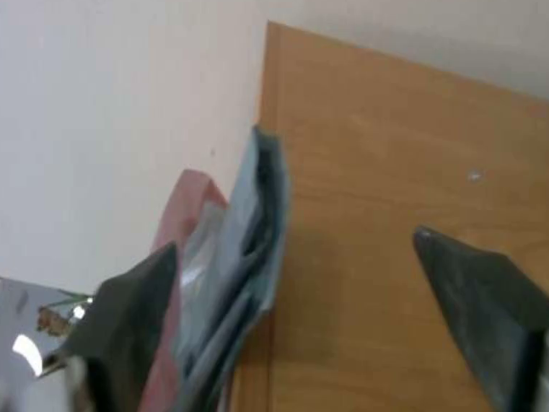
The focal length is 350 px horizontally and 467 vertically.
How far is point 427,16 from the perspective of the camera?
0.413m

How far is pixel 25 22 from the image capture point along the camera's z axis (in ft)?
1.313

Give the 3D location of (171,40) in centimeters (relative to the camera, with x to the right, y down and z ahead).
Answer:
(-12.1, -14.5, 41.3)

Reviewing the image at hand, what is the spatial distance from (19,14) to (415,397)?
48.4cm

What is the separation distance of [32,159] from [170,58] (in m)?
0.236

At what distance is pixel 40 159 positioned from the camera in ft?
1.585

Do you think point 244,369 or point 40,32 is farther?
point 40,32

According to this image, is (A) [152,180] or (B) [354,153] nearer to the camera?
(B) [354,153]

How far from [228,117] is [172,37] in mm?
97

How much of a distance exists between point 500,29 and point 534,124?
0.365 feet

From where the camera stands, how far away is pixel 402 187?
0.240 m

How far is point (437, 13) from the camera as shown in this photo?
41.2 cm

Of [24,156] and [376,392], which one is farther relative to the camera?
[24,156]

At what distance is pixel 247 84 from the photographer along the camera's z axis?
0.438m

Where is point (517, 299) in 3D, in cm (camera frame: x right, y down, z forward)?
(6.3, 1.8, 9.1)

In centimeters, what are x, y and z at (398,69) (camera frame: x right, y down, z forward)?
(13.2, -10.9, 37.6)

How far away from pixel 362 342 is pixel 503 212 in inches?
6.61

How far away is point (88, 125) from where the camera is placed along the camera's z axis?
461mm

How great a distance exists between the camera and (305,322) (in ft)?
0.503

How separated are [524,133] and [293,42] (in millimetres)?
236

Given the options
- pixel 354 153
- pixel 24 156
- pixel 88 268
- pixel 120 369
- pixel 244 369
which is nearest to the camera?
pixel 120 369

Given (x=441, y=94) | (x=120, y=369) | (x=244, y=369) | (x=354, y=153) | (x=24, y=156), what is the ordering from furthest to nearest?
(x=24, y=156)
(x=441, y=94)
(x=354, y=153)
(x=244, y=369)
(x=120, y=369)

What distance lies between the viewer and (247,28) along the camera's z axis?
1.342 ft
